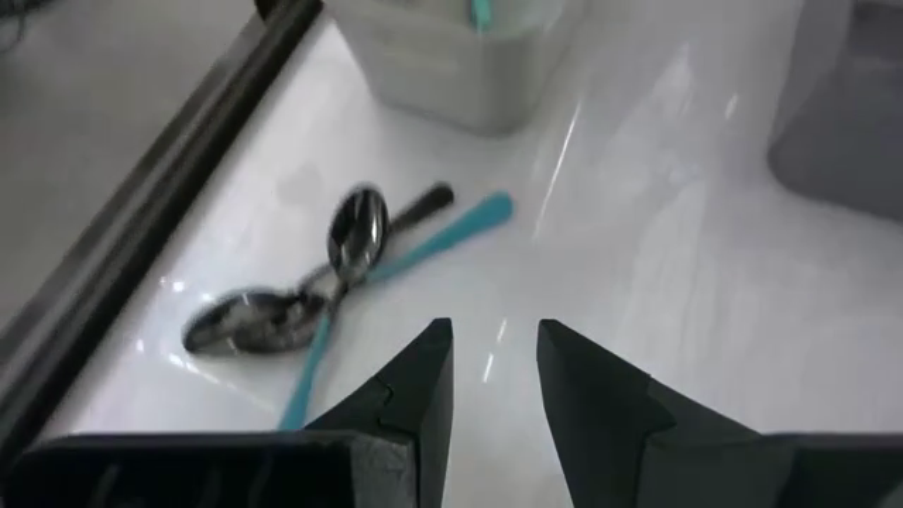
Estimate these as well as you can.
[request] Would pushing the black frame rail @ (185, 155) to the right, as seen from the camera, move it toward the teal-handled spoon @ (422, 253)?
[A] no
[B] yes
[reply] B
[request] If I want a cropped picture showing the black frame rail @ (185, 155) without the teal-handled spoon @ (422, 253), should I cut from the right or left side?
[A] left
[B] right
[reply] B
